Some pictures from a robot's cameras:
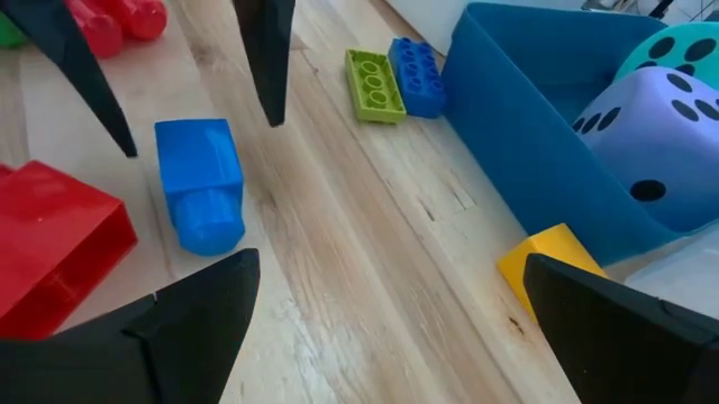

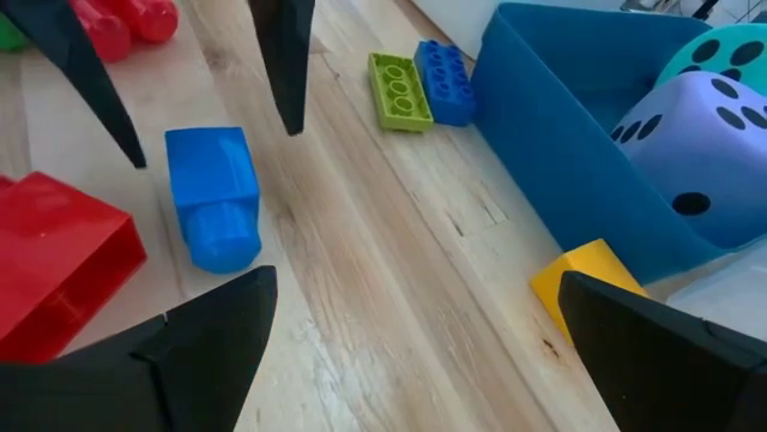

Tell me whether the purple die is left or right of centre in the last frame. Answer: right
